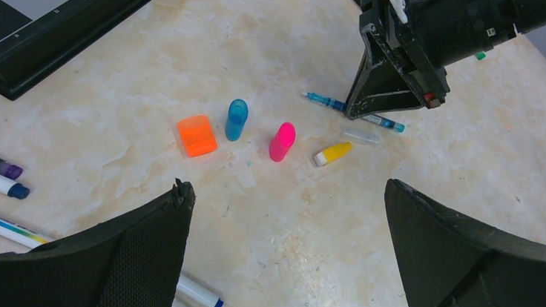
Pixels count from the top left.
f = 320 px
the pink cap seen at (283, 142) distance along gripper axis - 10cm.
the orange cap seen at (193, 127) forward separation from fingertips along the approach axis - 11cm.
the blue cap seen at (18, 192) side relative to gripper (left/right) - Left.
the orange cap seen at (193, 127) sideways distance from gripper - Left by 8cm.
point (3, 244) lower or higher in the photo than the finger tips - Lower.
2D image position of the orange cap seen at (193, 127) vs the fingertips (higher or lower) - Higher.
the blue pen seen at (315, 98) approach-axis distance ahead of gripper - 17cm.
